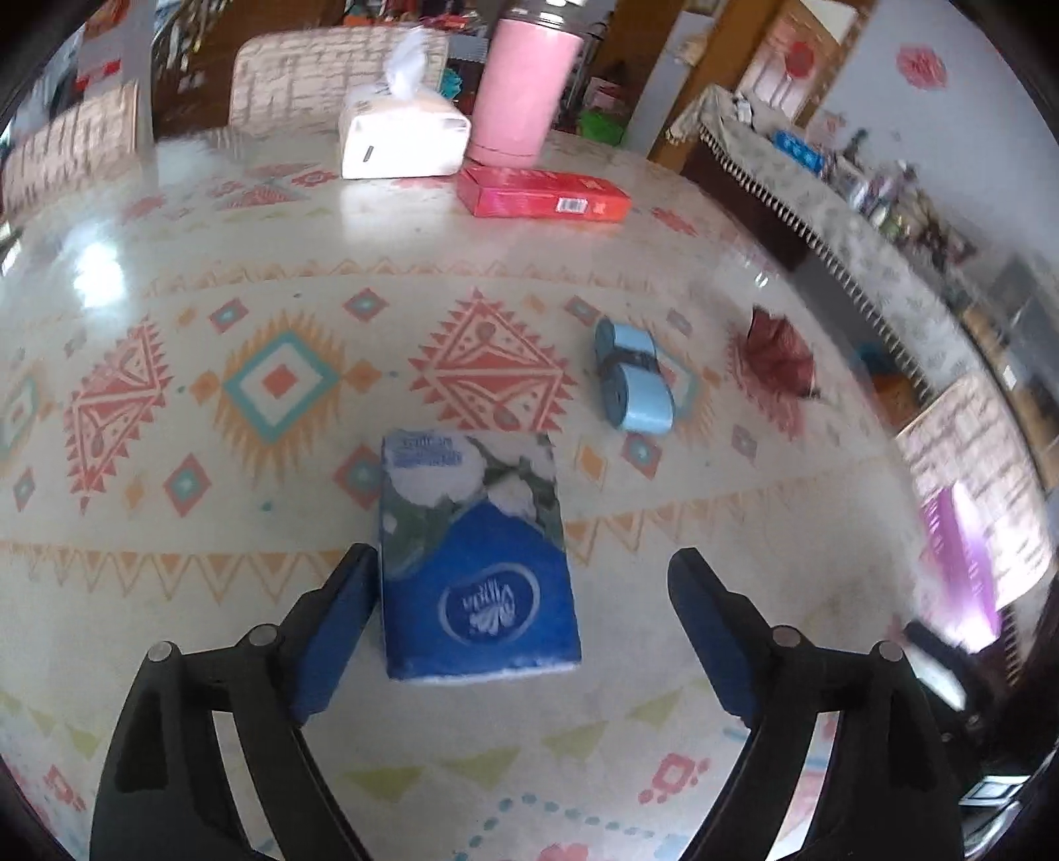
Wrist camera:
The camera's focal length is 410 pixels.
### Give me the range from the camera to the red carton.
The red carton sits about 23.5 centimeters away.

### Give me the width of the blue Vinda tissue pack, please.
The blue Vinda tissue pack: about 5.1 centimeters.

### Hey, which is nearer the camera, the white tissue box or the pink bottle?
The white tissue box is closer.

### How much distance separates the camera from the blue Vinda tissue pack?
Estimated at 10.3 centimeters.

